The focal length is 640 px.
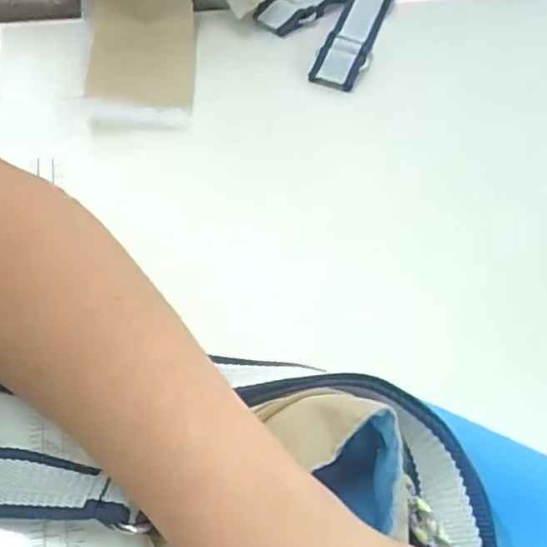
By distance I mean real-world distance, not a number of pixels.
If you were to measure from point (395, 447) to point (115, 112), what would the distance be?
280 millimetres

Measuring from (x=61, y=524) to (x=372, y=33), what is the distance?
41.0 cm

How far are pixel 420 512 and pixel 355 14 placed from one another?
388mm

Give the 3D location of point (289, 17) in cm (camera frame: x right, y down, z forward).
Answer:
(0.9, -19.3, 50.8)

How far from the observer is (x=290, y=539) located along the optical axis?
0.645ft

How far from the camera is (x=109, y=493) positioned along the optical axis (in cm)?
24.7

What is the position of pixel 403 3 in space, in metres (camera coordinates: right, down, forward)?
(0.100, -0.213, 0.546)

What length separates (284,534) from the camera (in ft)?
0.646

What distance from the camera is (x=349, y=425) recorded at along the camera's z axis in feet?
0.785

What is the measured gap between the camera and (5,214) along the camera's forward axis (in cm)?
25.6

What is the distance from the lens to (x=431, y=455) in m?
0.279

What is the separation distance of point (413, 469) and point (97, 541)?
0.444 ft

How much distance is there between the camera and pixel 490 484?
26.1 cm

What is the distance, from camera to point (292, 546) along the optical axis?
195 millimetres

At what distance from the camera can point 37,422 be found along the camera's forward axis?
28.6 centimetres

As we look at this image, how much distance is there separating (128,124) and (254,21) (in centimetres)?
15.2

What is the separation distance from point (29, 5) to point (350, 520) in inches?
19.32

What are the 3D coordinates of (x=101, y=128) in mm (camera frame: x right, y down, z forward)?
(-113, -93, 414)
